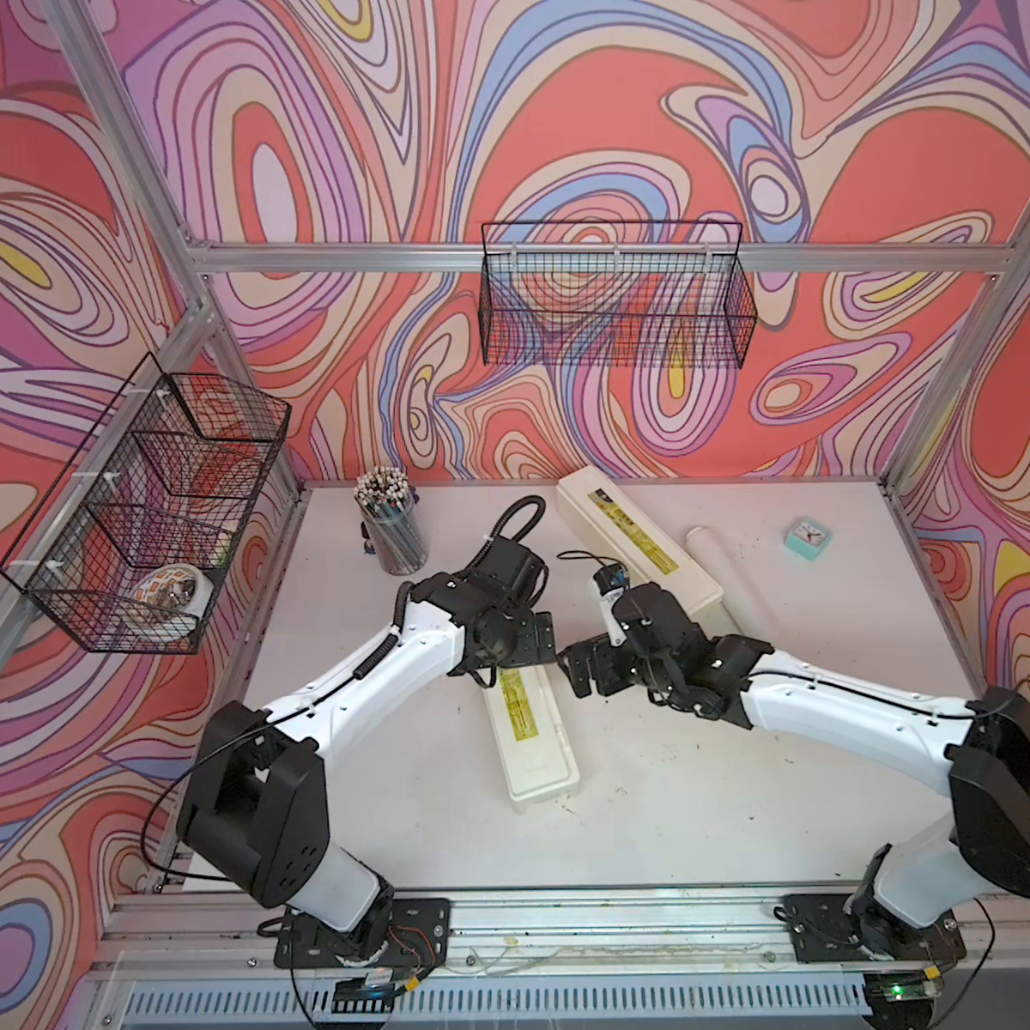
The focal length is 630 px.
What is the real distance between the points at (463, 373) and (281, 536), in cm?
47.0
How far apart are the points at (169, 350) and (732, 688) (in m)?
0.857
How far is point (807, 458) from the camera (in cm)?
124.5
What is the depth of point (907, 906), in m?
0.614
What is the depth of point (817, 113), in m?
0.802
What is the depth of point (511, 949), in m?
0.742
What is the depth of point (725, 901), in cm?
78.4
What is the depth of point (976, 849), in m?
0.460
